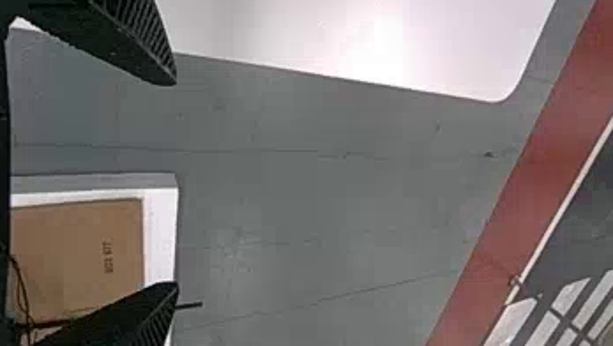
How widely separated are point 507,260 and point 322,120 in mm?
2093

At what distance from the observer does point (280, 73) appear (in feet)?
4.091

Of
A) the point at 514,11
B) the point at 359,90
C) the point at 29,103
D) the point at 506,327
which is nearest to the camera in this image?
the point at 514,11

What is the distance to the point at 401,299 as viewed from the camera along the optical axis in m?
2.272

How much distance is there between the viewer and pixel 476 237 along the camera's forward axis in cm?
231.8

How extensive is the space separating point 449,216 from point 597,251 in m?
2.640

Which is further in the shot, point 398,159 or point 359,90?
point 398,159

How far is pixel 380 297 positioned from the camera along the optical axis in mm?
2147

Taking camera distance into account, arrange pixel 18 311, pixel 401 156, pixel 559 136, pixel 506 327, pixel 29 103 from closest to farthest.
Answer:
pixel 29 103 < pixel 18 311 < pixel 401 156 < pixel 559 136 < pixel 506 327

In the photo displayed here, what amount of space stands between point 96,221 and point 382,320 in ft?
5.736

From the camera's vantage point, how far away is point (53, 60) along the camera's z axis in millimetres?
977

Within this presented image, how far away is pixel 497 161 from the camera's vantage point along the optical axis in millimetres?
2027

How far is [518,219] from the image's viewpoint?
2.474 meters

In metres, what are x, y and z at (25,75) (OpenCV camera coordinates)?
(-0.674, -0.236, 0.968)

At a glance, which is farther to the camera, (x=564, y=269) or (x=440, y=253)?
(x=564, y=269)

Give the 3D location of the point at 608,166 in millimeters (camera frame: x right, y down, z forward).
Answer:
(2304, -49, 2759)

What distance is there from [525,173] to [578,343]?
4.290 meters

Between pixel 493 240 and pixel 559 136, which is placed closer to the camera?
pixel 559 136

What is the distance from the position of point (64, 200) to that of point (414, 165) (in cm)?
133.3

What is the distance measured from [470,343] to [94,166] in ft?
10.508

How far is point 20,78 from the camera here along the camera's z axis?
38.17 inches

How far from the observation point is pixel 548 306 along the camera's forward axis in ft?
8.888

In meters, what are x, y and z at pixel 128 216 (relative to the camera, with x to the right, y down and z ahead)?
(-0.512, 0.126, 1.134)
